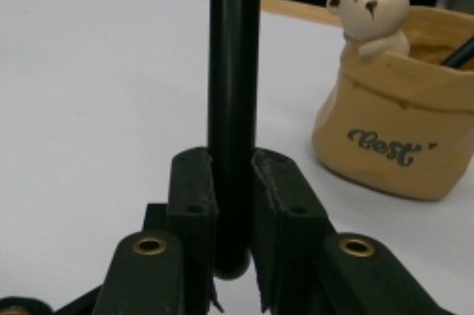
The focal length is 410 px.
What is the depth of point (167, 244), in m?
0.070
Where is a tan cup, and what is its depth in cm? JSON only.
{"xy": [406, 112], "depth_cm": 18.6}
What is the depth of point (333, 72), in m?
0.330
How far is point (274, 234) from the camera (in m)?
0.077
